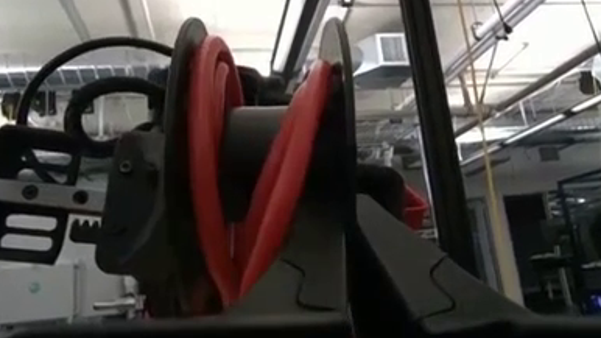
Operator: Calculate the distance from the surface at 561,125 to the surface at 379,14.
Robot: 9.4 feet
Operator: Give me the range from the camera to the surface at 555,35.
Robot: 13.6 feet
Operator: Camera-to-surface at 561,125 range?
Robot: 17.7 feet
Operator: Estimate depth: the surface at 147,243.
Robot: 0.6 feet
Operator: Tell me the distance from the viewpoint to the surface at 388,47.
Robot: 12.5 feet
Operator: Between the surface at 282,259 and the surface at 570,126, which is at greater depth?
Robot: the surface at 570,126
Operator: how far away is the surface at 379,14 from the camera in this shot
Robot: 12.4 feet
